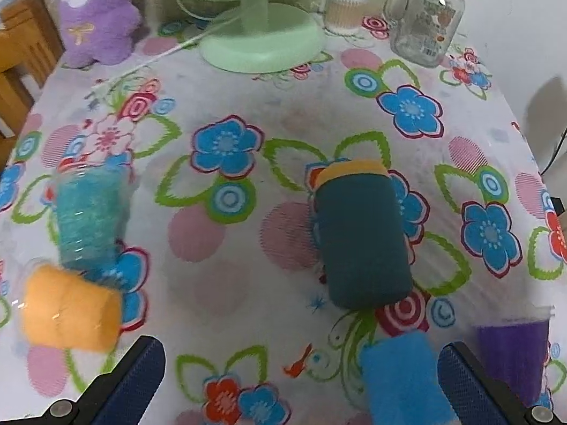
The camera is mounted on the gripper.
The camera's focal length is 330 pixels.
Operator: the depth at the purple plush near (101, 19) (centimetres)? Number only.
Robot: 30.8
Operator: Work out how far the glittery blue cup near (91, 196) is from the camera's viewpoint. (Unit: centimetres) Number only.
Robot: 22.9
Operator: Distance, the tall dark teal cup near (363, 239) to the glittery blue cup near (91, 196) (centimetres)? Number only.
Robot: 22.0
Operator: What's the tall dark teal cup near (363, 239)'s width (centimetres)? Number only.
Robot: 6.7
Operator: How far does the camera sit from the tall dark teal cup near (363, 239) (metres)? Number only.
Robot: 0.239
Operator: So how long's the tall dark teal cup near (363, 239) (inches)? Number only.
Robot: 4.7
